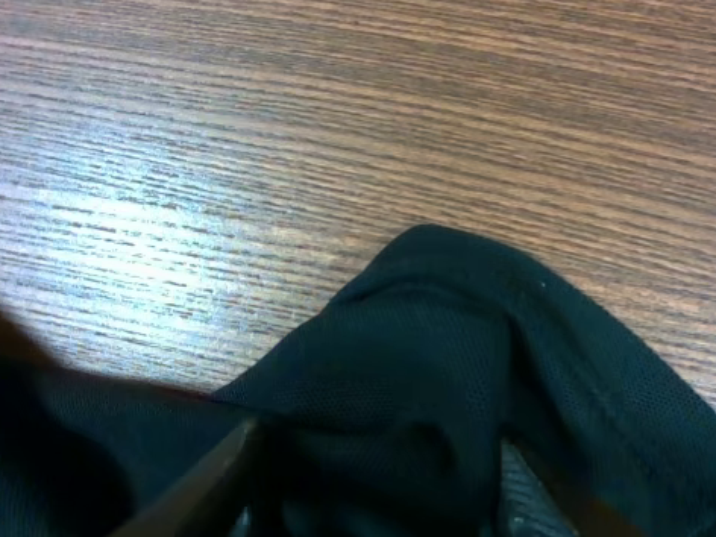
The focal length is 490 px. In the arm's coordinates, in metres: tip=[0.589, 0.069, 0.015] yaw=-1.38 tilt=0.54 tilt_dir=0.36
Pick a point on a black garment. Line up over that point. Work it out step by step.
Black garment: pixel (458, 357)
Where the gripper would land: (389, 438)
Error right in the image ≈ 0.014 m
Error up in the image ≈ 0.017 m
Image right, in the arm's axes = (cos(yaw), sin(yaw)) = (cos(-1.38), sin(-1.38)) = (0.190, -0.982)
Image up, in the arm's axes = (-sin(yaw), cos(yaw)) = (0.982, 0.190)
Move = error right × image right + error up × image up = 0.014 × (0.190, -0.982) + 0.017 × (0.982, 0.190) = (0.019, -0.011) m
New position = tip + move = (0.589, 0.069) + (0.019, -0.011) = (0.608, 0.058) m
Distance to move = √(0.019² + (-0.011)²) = 0.022 m
Already lined up (within 0.02 m)? 0.022 ≥ 0.02, so no
